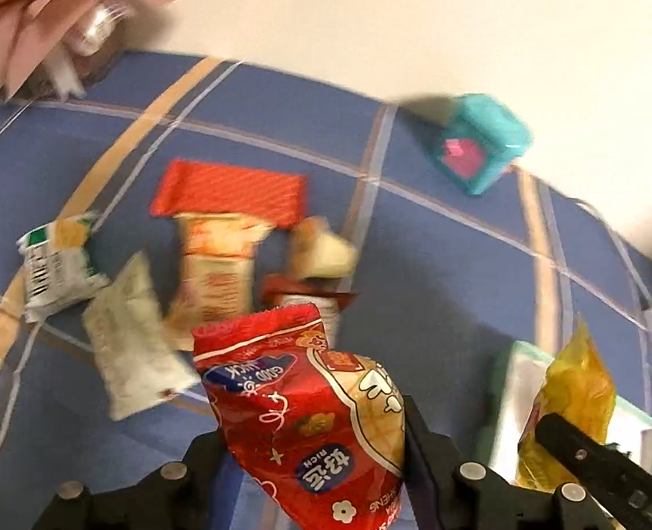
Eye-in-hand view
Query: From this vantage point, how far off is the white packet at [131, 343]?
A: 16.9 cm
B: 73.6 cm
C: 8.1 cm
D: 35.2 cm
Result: A
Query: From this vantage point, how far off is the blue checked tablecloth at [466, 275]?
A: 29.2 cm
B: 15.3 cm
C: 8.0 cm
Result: A
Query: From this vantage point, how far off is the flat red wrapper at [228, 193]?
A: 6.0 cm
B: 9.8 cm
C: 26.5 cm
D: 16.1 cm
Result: C
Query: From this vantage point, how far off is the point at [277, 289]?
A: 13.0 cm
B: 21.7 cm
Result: B
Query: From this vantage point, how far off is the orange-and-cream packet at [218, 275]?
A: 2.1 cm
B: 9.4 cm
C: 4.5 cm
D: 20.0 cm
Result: D
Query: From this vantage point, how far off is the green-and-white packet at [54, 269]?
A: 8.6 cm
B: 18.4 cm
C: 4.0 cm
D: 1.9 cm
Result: B
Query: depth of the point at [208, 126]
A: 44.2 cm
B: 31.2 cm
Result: B
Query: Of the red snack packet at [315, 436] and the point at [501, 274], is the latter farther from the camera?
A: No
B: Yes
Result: B
